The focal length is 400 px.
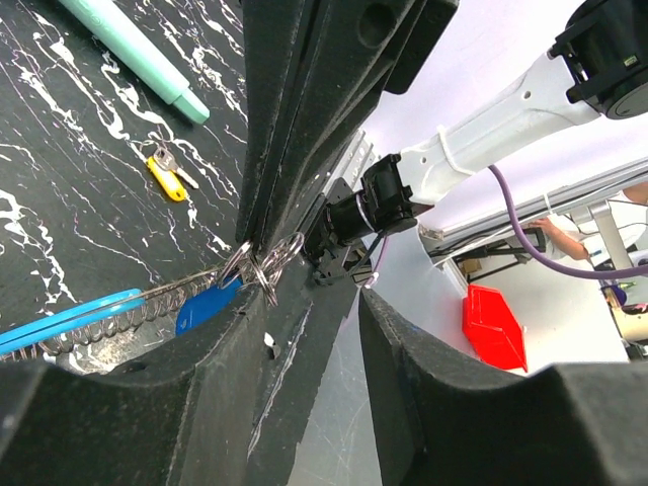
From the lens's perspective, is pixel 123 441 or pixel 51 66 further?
pixel 51 66

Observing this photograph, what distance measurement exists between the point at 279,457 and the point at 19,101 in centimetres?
36.9

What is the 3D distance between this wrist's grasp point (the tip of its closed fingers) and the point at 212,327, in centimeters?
5.6

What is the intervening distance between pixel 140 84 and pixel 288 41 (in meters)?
0.36

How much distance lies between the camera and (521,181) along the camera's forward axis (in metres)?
0.76

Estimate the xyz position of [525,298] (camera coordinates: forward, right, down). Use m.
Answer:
(2.714, 1.444, 0.358)

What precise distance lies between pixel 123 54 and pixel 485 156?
0.37 m

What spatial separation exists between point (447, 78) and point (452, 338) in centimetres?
49.0

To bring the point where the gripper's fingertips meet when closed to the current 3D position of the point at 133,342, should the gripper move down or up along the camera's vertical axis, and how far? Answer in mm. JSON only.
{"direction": "down", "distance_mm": 55}

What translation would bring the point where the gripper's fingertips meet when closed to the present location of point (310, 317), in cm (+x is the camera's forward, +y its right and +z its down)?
(32.4, -0.6, 6.6)

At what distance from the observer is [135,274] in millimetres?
321

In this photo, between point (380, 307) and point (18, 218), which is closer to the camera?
point (380, 307)

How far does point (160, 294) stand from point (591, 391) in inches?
13.13

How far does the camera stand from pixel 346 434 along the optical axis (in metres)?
0.45

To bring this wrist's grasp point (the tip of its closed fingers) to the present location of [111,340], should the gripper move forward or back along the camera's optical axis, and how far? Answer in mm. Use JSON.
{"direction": "forward", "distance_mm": 140}

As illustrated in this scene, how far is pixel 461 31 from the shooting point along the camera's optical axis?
63.2 centimetres

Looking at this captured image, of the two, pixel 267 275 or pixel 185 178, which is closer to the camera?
pixel 267 275

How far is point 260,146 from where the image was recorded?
114 millimetres

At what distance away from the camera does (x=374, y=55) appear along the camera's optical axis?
0.318 feet

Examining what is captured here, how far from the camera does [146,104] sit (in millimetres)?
392

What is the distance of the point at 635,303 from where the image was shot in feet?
8.02

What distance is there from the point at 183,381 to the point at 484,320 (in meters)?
0.94

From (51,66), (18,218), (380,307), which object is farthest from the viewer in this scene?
(51,66)

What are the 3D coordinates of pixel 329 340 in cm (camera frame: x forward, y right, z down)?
(48.6, 1.6, 11.5)

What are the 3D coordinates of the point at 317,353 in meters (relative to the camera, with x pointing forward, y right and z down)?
(0.460, 0.001, 0.125)

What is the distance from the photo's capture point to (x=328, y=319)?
501 mm

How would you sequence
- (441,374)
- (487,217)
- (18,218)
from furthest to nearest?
(487,217), (18,218), (441,374)
